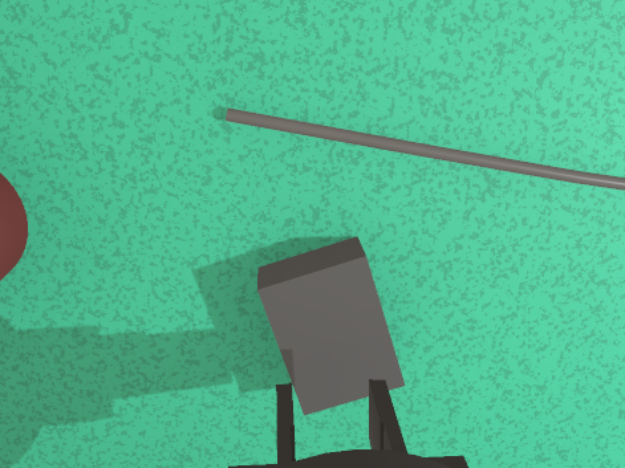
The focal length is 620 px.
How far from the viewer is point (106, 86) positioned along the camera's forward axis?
0.188 meters

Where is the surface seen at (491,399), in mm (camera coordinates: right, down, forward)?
(67, 63, 235)

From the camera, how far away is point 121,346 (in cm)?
21.7

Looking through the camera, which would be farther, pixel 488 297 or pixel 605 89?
pixel 488 297

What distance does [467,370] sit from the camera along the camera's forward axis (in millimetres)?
230

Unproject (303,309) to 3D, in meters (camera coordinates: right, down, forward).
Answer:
(-0.003, 0.024, 0.197)

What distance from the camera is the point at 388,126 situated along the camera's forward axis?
19.9 centimetres

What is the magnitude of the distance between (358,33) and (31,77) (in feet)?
0.332

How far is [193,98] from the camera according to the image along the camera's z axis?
0.627 ft

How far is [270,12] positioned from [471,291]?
11.6 centimetres

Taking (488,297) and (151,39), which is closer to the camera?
(151,39)

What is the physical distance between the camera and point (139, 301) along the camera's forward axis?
8.34 inches

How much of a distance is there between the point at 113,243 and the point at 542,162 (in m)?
0.145

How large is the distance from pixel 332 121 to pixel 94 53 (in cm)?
7.6

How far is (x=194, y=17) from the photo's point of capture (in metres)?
0.184

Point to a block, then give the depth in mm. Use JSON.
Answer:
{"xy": [329, 325], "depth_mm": 199}

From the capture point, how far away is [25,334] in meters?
0.213
